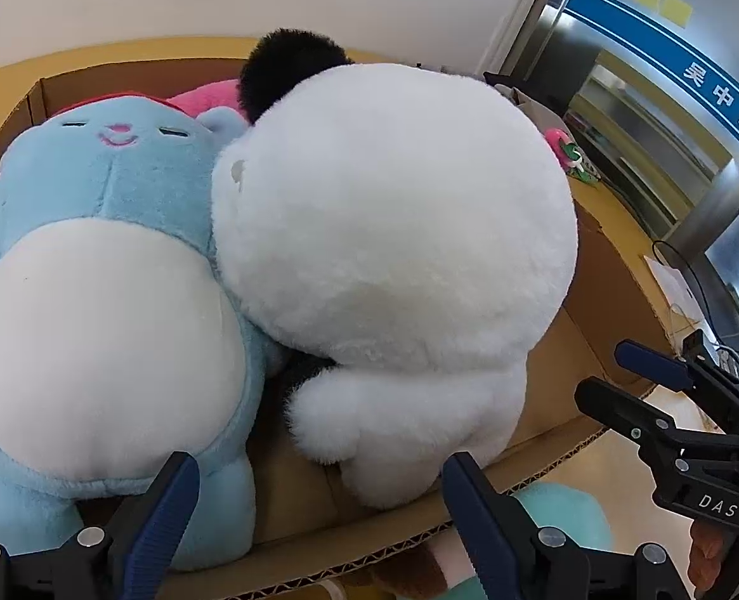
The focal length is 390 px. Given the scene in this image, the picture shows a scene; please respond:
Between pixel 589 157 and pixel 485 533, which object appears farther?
pixel 589 157

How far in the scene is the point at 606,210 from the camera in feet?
2.11

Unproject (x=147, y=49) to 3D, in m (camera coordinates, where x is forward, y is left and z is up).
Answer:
(0.496, 0.358, 0.457)

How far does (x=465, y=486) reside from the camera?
9.4 cm

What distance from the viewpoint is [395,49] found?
799 millimetres

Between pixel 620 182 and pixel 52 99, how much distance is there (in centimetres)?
102.8

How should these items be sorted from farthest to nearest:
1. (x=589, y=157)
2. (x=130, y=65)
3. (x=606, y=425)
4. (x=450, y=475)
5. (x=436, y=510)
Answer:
1. (x=589, y=157)
2. (x=130, y=65)
3. (x=606, y=425)
4. (x=436, y=510)
5. (x=450, y=475)

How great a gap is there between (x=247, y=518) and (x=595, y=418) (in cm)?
16.5

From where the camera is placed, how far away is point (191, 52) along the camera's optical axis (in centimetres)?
50.8

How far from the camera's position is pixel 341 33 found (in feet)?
2.37

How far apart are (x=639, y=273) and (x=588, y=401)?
0.49 metres

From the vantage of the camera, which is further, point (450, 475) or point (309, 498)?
point (309, 498)

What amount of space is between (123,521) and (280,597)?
0.11 metres

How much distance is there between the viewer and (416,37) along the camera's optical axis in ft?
2.58

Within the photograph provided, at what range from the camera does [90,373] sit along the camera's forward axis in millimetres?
83

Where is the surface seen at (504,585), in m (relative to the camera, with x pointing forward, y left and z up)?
(0.062, -0.031, -0.058)

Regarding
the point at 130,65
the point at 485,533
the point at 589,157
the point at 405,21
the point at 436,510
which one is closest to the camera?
the point at 485,533

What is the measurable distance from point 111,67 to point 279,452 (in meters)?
0.34

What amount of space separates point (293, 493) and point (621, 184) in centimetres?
96.3

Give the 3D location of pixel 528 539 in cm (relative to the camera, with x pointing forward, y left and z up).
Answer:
(6.9, -3.7, -5.0)

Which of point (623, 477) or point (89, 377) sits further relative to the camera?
point (623, 477)

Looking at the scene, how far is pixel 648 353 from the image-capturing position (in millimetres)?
204

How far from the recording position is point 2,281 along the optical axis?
0.07 m
